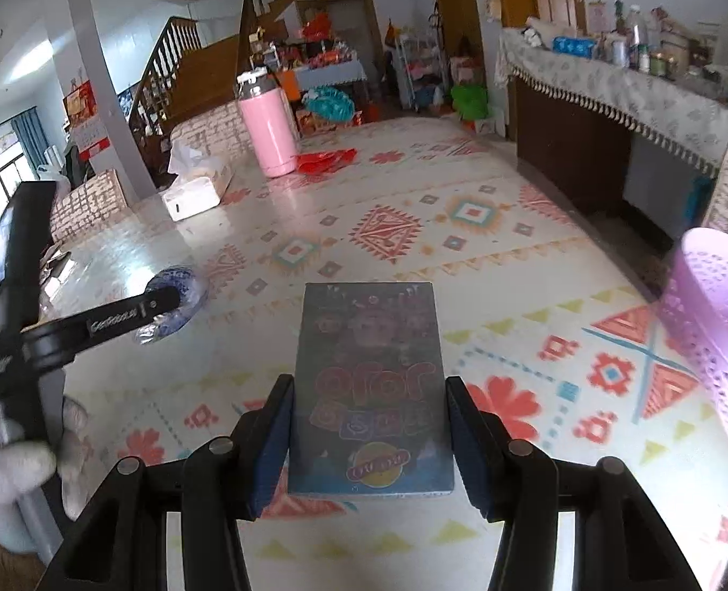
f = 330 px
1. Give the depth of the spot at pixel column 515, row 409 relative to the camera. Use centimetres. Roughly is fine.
Approx. 17 cm.
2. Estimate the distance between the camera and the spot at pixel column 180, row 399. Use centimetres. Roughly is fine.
Approx. 22 cm.
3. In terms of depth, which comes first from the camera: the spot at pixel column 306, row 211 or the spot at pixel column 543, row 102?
The spot at pixel column 306, row 211.
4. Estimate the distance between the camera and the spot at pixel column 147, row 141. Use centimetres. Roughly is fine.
Approx. 268 cm.
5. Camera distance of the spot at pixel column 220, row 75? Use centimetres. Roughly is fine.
Approx. 288 cm.
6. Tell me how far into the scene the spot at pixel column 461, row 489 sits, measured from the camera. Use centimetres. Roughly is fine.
Approx. 14 cm.
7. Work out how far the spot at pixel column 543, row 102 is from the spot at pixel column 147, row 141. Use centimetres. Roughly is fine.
Approx. 356 cm.
